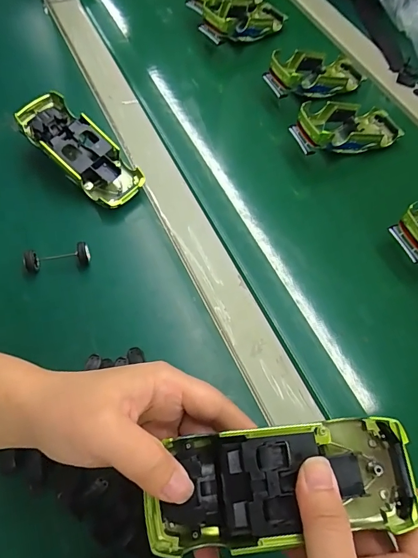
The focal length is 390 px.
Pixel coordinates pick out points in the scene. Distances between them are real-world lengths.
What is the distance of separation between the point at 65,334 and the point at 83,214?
0.124 meters

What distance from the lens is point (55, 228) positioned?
38.5cm

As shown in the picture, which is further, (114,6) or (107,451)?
(114,6)

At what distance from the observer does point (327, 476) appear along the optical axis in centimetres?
18.5

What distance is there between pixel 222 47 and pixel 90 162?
11.98 inches

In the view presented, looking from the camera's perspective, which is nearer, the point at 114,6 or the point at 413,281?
the point at 413,281

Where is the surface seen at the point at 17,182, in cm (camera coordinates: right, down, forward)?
(-20.3, -10.2, 41.7)

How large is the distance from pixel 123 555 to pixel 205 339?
0.157m

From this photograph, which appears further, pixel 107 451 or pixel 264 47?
pixel 264 47

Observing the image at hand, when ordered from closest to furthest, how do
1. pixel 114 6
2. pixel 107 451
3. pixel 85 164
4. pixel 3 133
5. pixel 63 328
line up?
pixel 107 451, pixel 63 328, pixel 85 164, pixel 3 133, pixel 114 6

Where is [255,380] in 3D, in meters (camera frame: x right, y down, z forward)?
(0.038, 0.082, 0.317)

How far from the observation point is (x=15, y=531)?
0.874ft

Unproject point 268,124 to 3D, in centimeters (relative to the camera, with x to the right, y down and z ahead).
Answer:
(7.7, -20.0, 50.7)

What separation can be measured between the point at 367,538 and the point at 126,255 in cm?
26.9

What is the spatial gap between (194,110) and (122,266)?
0.231 meters

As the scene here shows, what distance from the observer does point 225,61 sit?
553 mm

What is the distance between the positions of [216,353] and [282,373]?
56 mm

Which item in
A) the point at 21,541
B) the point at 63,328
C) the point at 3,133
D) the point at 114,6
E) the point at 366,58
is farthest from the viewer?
the point at 114,6

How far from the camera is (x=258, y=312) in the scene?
344 millimetres

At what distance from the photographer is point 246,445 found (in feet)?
0.654

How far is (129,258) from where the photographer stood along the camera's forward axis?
0.356 m

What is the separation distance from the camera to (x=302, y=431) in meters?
0.199

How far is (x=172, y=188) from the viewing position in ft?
1.316
